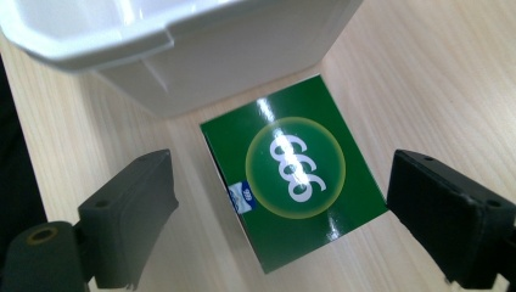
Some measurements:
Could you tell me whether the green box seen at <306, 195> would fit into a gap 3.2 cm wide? no
